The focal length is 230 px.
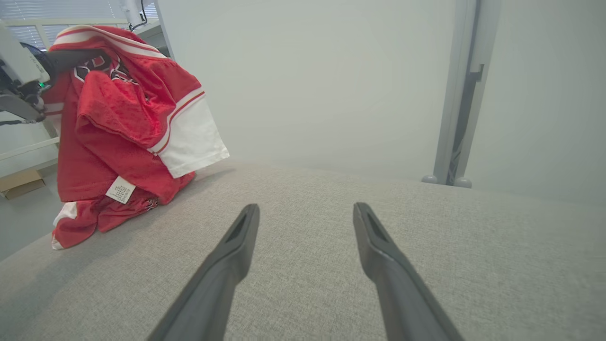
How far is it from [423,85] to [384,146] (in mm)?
170

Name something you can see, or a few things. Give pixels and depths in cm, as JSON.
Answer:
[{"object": "whole shirt", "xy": [123, 119], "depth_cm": 28.6}, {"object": "small white label", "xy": [120, 189], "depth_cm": 31.0}]

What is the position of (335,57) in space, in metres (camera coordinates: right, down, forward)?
(0.085, -0.340, 0.594)

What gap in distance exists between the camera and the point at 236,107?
85.5 centimetres

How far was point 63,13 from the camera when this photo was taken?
1758 mm

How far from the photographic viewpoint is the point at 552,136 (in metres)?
0.443

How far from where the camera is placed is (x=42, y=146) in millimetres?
1698

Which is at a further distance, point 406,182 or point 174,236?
point 406,182

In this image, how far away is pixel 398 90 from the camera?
55.4 centimetres

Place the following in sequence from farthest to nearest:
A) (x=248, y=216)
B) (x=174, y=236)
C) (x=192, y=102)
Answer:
(x=192, y=102) → (x=174, y=236) → (x=248, y=216)

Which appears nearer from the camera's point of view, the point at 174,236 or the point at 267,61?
the point at 174,236

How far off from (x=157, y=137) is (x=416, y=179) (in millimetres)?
598

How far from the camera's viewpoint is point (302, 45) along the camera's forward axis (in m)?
0.624

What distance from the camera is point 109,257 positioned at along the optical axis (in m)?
0.265

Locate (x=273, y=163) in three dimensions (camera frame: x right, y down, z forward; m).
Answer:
(-0.109, -0.099, 0.883)

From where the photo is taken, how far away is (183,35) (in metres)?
0.826

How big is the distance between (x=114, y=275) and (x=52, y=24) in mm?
2739

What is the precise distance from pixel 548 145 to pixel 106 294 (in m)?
0.752
